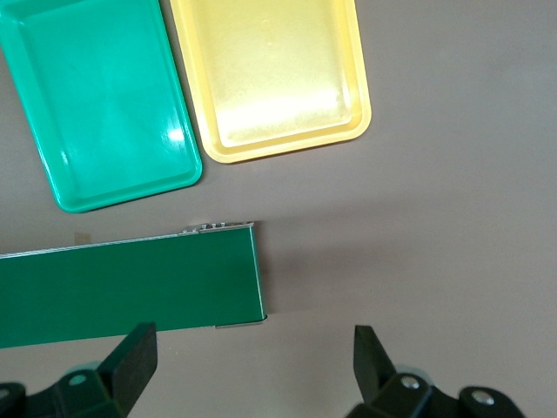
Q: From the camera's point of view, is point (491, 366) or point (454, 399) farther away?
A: point (491, 366)
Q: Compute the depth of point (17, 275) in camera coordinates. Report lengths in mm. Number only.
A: 521
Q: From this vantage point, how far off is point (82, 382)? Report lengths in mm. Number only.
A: 104
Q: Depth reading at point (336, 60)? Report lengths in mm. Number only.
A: 526
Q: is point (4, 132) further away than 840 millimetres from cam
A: No
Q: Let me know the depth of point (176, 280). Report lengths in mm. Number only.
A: 518
